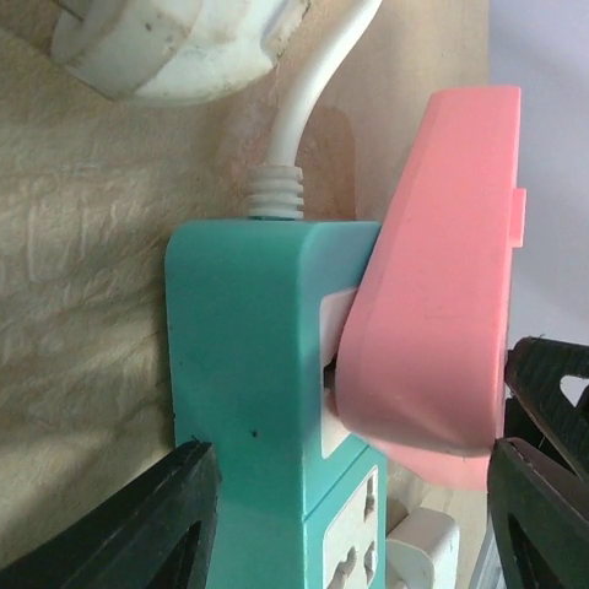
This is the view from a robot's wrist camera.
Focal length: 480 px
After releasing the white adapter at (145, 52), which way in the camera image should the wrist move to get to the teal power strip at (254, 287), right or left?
Right

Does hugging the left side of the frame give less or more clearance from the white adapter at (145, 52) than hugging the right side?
Less

